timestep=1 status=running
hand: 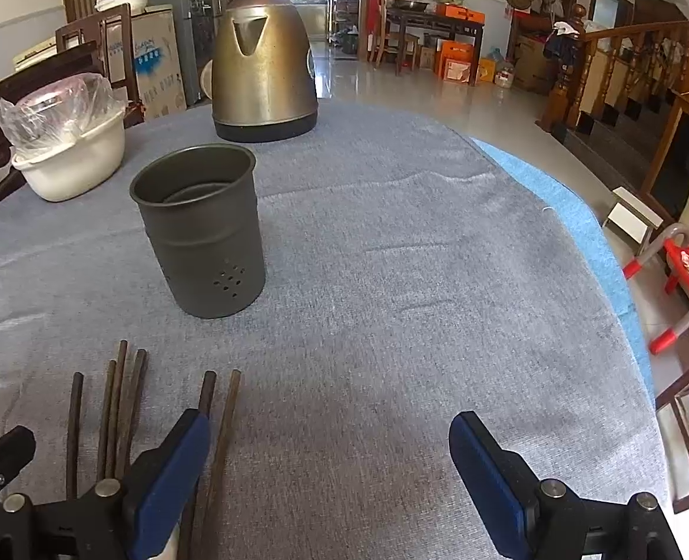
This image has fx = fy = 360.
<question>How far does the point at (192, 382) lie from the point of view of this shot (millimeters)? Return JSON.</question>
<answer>{"estimate_mm": 198}</answer>
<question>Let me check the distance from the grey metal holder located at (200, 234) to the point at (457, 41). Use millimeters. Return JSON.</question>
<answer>{"estimate_mm": 4229}</answer>
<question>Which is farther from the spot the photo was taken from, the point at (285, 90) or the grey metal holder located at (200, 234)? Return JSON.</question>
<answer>{"estimate": "point at (285, 90)"}</answer>
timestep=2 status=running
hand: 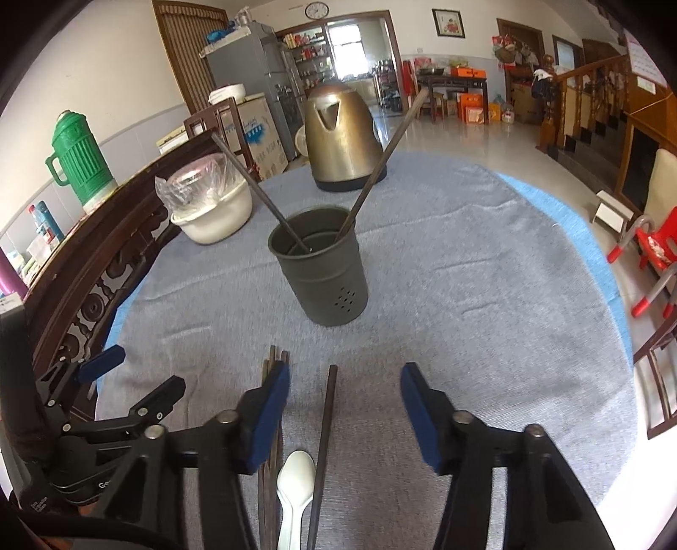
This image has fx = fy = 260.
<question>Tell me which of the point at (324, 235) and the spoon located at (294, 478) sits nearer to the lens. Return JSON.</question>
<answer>{"estimate": "spoon located at (294, 478)"}</answer>
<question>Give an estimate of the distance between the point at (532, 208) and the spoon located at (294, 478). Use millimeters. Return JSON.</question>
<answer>{"estimate_mm": 472}</answer>
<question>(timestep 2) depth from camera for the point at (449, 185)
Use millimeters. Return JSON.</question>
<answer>{"estimate_mm": 416}</answer>
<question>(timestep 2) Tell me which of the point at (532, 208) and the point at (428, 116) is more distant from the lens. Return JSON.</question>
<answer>{"estimate": "point at (428, 116)"}</answer>
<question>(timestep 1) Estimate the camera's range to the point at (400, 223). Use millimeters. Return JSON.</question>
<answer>{"estimate_mm": 319}</answer>
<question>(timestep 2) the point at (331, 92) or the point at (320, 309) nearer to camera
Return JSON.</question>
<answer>{"estimate": "point at (320, 309)"}</answer>
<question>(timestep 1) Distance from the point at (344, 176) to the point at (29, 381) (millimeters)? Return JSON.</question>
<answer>{"estimate_mm": 351}</answer>
